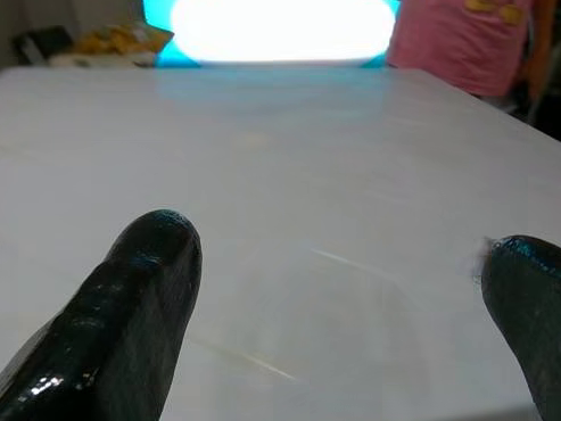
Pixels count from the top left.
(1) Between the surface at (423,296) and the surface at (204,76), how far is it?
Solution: 736 mm.
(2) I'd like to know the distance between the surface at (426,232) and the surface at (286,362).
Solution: 171 mm.
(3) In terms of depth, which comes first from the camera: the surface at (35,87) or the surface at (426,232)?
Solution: The surface at (426,232).
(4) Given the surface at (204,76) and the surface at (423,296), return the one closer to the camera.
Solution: The surface at (423,296).
